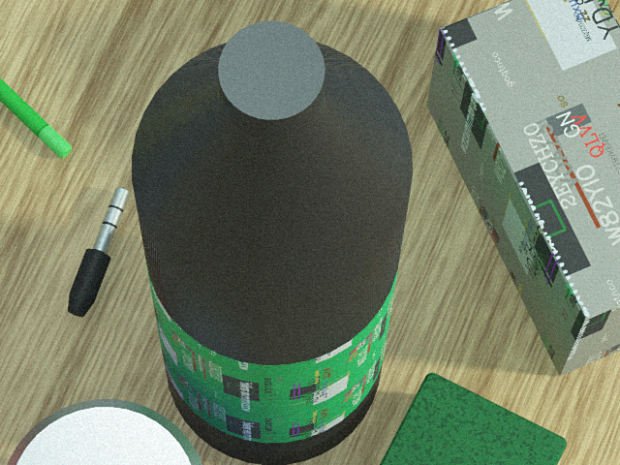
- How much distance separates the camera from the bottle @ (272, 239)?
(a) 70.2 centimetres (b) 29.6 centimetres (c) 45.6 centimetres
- a
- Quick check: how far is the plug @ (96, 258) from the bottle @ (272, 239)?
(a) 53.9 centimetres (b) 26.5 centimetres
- b
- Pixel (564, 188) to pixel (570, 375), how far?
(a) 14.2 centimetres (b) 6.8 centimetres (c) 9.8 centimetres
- c
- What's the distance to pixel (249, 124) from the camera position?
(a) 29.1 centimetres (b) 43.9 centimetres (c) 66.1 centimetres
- c
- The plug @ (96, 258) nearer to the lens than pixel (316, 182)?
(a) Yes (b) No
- b
